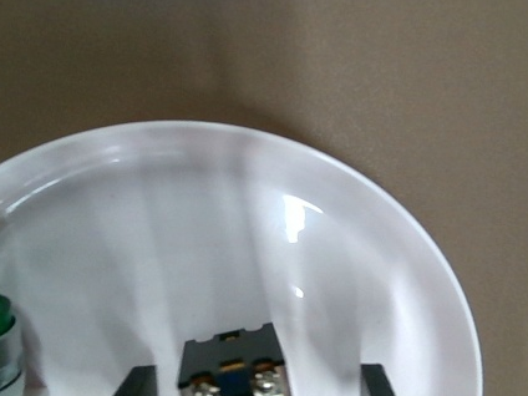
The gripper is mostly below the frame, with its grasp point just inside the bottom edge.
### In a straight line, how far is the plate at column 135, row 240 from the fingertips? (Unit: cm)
Around 6.4 cm

